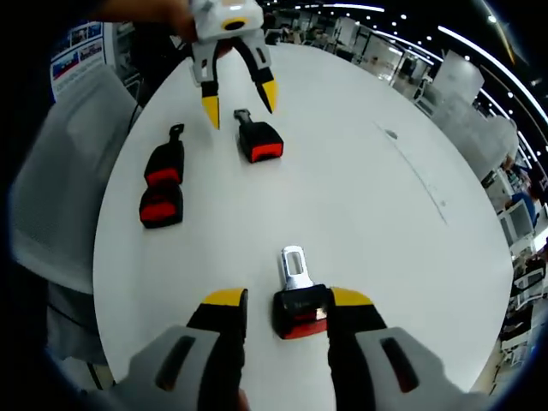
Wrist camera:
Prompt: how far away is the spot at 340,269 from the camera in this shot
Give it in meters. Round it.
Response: 0.18 m.

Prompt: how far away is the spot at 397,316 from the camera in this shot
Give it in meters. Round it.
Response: 0.16 m.

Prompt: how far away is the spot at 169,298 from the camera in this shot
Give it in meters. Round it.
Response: 0.14 m.

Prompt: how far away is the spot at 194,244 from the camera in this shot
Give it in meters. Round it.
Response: 0.17 m.

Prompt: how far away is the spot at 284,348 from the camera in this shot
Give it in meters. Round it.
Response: 0.13 m.

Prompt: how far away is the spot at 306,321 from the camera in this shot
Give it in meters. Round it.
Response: 0.13 m.

